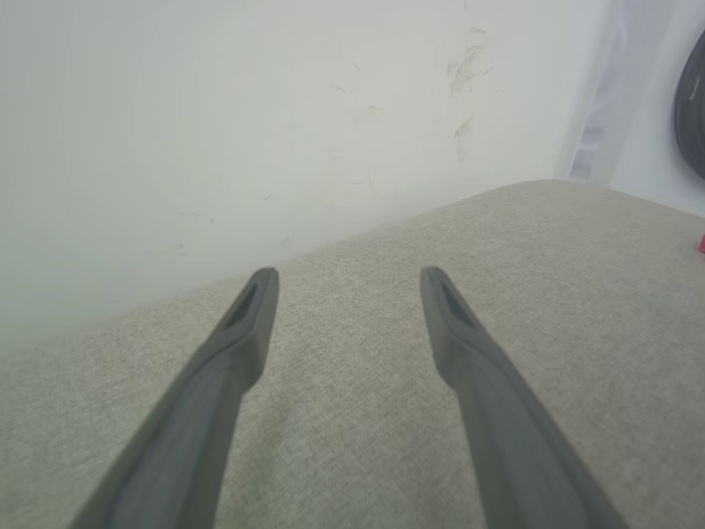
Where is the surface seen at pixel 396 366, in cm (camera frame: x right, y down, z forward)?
(2.1, 4.8, 17.0)

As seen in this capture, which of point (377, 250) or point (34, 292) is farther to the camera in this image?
point (34, 292)

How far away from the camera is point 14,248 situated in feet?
1.023

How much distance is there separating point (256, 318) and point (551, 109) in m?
0.839

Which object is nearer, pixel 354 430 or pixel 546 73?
pixel 354 430

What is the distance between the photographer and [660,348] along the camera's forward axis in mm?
176

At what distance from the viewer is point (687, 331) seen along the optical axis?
0.615 feet

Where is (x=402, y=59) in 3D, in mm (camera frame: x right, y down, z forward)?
(67, -276, 470)

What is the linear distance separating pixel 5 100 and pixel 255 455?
1.099ft

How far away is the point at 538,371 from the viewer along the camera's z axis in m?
0.165

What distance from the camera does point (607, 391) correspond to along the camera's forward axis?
0.154 m

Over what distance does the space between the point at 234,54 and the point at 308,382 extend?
0.339 meters

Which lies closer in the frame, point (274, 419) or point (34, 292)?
point (274, 419)

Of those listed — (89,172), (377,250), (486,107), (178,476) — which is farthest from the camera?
(486,107)

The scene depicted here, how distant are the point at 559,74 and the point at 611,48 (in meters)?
0.183

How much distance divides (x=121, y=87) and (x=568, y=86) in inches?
31.33

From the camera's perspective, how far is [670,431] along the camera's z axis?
137 millimetres

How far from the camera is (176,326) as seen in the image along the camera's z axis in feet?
0.680

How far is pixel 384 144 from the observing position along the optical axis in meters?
0.516

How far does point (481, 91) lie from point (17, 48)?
586 millimetres

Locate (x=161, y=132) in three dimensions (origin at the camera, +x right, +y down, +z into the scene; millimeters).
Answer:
(-185, -127, 344)

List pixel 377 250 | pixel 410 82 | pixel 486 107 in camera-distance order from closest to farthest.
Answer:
pixel 377 250 → pixel 410 82 → pixel 486 107

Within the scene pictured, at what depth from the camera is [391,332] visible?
0.191 m
